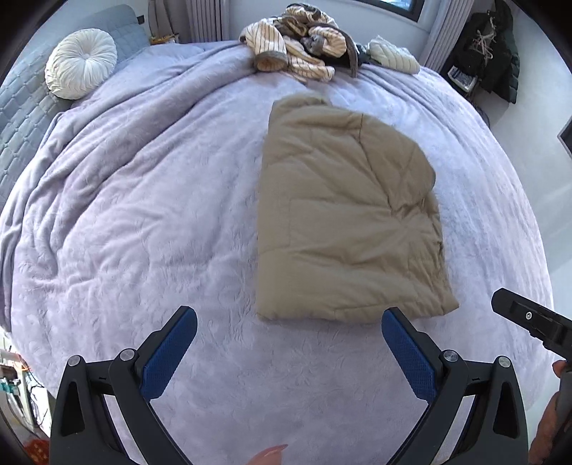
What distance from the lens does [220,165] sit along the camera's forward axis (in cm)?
41.8

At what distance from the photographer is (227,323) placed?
29.9 centimetres

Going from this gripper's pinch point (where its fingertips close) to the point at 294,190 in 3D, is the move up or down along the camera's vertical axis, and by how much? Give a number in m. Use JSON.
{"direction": "up", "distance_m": 0.104}

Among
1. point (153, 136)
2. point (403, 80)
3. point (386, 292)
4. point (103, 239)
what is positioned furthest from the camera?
point (403, 80)

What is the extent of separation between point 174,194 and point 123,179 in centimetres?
16.5

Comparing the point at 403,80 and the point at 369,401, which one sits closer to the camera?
the point at 369,401

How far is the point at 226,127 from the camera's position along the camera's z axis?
0.471 m

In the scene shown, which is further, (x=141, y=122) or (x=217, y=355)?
(x=141, y=122)

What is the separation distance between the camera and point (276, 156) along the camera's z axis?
309 millimetres

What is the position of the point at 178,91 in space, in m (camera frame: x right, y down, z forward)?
(-0.301, -0.426, 0.449)

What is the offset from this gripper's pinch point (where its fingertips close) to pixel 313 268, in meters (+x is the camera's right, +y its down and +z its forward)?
(0.029, -0.010, 0.112)

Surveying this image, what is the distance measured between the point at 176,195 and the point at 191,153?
4.55 inches

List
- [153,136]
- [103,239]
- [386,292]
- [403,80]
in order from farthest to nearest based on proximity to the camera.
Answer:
[403,80] → [153,136] → [103,239] → [386,292]

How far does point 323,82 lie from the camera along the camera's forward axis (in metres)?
0.607

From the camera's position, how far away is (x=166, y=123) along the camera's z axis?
454mm

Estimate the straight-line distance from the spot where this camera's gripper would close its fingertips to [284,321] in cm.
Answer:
19.0

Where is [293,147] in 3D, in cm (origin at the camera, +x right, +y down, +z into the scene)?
(0.9, -13.9, 29.5)

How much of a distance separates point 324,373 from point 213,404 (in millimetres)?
166

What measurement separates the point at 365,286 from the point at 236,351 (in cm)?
19.6

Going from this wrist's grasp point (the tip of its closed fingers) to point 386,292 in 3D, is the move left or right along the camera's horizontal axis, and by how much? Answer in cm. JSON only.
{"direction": "right", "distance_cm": 11.5}

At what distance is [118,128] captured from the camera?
0.385m

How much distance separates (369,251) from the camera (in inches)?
9.85

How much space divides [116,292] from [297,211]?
0.340m

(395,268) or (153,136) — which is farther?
(153,136)

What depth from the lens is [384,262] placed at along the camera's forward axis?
0.822 ft

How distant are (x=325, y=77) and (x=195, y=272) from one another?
698 millimetres

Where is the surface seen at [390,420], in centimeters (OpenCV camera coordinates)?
(16.2, 27.4, 23.7)
